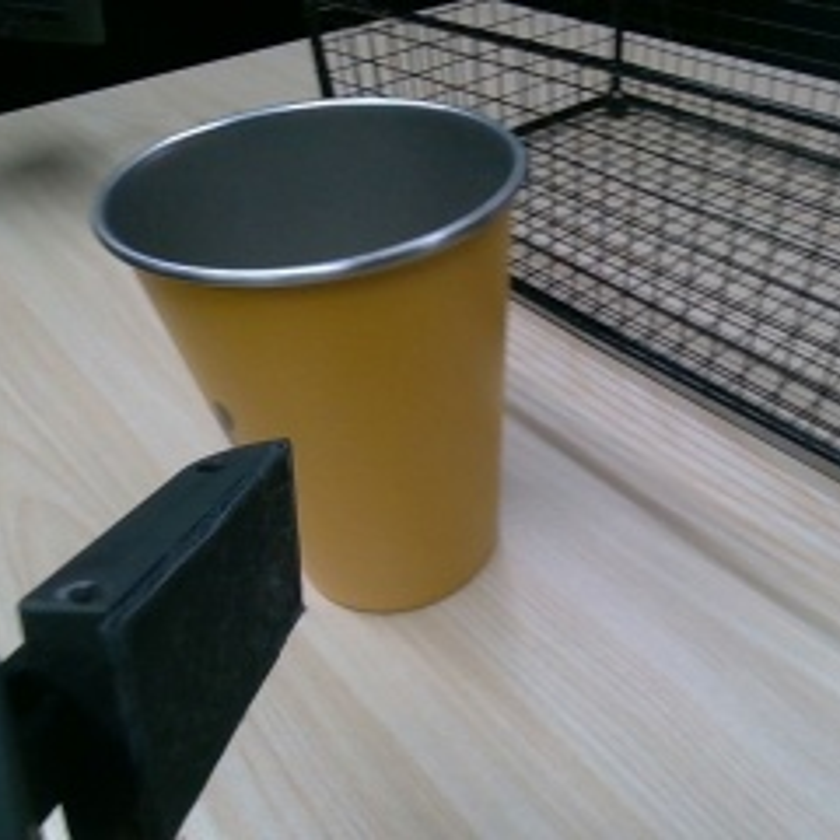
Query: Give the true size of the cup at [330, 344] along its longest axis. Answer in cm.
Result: 11.3
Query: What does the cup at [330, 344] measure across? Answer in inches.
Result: 2.8
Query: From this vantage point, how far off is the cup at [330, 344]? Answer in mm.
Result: 138
